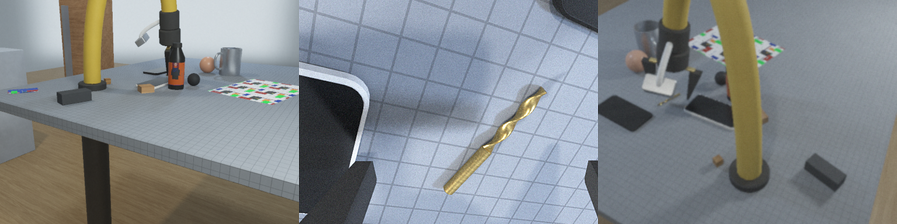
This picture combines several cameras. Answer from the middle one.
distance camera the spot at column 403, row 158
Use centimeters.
16.5 centimeters, roughly.
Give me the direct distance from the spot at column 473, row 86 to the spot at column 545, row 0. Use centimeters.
I get 4.7 centimeters.
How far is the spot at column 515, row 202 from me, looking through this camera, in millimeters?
I'd say 195 millimeters.
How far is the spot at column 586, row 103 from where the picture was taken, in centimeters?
About 16.3 centimeters from the camera.
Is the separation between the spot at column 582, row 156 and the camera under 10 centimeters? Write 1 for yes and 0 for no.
0
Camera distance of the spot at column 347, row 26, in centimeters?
Maybe 12.8 centimeters.
